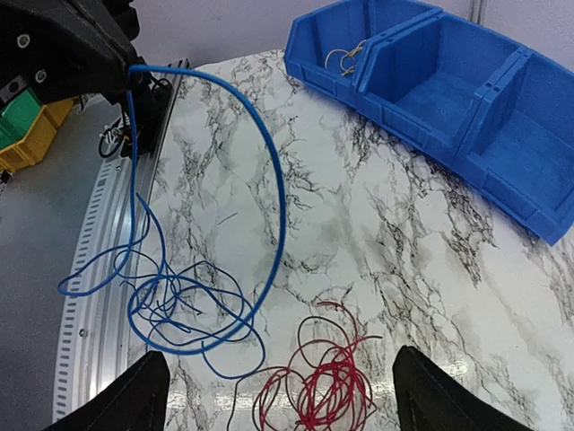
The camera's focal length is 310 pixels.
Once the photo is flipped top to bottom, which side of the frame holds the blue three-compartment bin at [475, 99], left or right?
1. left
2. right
2. right

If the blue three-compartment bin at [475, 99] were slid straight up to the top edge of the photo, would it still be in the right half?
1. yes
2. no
1. yes

